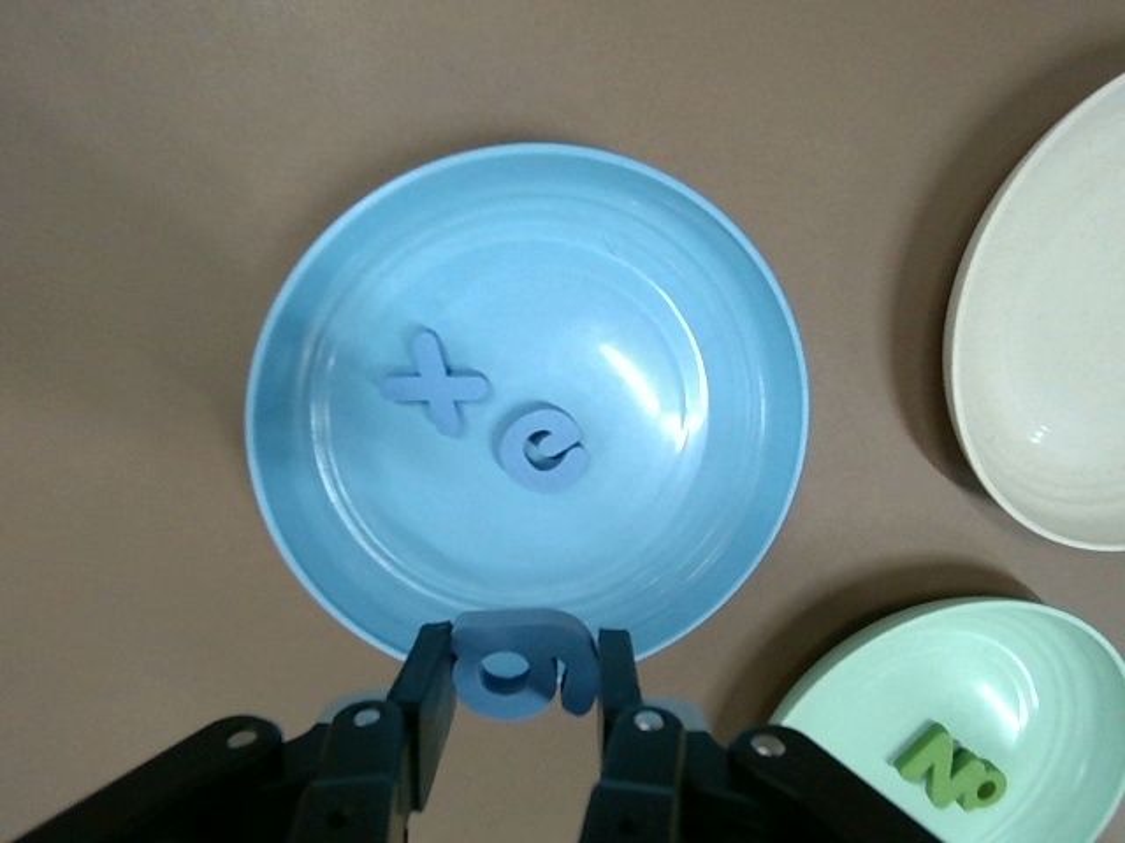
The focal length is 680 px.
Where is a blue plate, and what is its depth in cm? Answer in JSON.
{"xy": [529, 396], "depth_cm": 25.5}
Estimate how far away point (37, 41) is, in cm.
20.7
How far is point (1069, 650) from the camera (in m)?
0.32
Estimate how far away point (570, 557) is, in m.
0.28
